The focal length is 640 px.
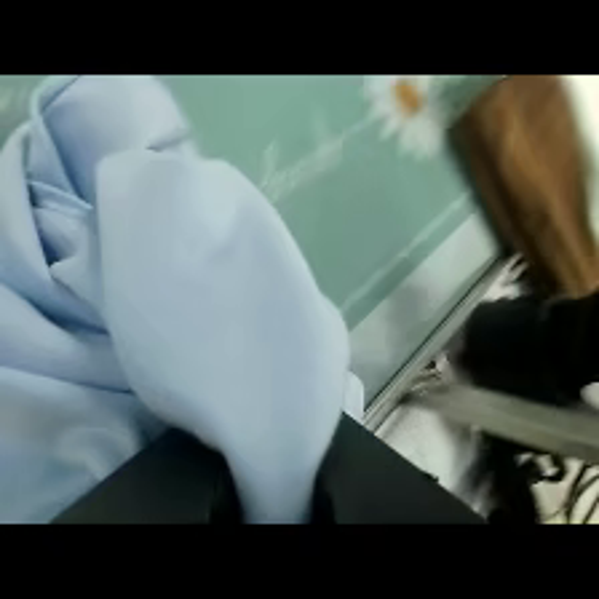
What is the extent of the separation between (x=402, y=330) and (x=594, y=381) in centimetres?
15.5

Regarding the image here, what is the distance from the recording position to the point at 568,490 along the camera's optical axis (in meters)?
0.63

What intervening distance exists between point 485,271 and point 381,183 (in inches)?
6.26

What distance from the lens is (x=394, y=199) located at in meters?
0.57

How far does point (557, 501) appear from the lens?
24.22 inches

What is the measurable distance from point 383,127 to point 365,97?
3.1cm

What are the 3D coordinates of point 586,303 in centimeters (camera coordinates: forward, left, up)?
(45.3, -21.7, 0.5)

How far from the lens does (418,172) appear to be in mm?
601

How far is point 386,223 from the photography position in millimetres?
557

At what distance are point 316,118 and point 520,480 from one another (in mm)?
357

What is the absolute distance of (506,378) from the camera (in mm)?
504

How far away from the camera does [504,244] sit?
2.192 feet

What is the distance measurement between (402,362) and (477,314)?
8.9 centimetres

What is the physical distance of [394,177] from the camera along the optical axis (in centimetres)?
57.6

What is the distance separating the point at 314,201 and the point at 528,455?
0.30 meters

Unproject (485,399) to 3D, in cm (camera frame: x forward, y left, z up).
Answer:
(47.9, -15.4, -6.7)

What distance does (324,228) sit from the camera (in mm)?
506

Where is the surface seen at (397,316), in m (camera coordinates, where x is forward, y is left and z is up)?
(0.540, -0.099, -0.006)
